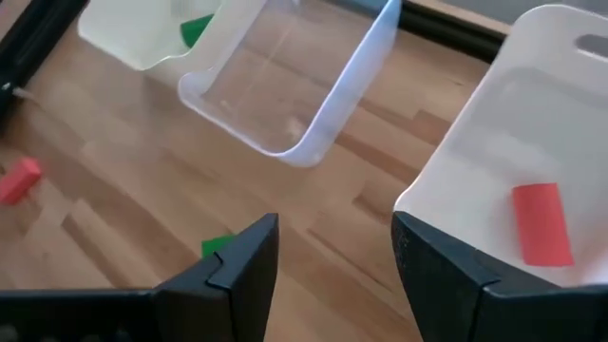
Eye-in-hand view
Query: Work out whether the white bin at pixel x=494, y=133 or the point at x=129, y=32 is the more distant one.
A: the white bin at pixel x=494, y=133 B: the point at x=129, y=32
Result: B
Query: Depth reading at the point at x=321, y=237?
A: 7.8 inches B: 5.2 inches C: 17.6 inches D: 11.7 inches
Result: D
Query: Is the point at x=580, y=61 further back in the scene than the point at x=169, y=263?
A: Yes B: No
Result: B
